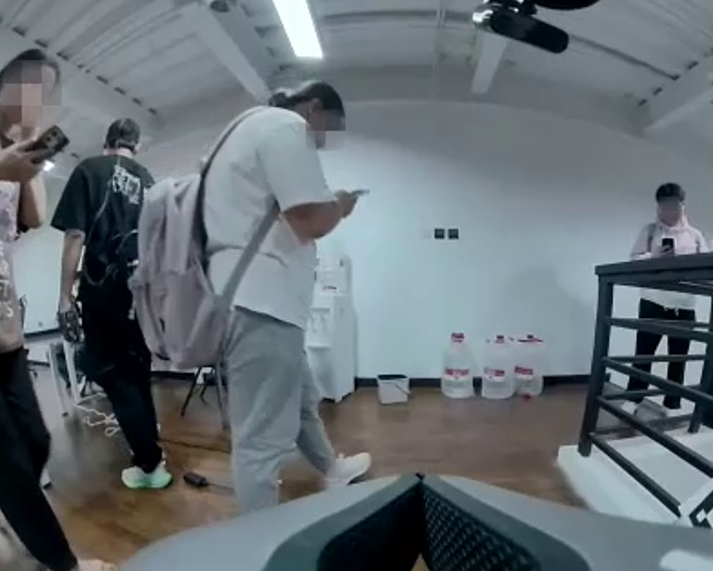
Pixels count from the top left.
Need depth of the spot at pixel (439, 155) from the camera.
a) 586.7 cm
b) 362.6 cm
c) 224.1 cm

c) 224.1 cm

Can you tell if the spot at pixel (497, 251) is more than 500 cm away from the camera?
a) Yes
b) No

b) No

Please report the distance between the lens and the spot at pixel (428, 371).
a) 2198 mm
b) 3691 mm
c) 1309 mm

a) 2198 mm

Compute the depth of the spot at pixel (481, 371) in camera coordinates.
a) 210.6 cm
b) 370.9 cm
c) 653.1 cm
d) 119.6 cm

a) 210.6 cm

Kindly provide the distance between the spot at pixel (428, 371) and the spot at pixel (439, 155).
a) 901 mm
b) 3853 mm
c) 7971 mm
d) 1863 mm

d) 1863 mm

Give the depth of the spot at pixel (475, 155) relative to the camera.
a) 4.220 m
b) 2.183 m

b) 2.183 m

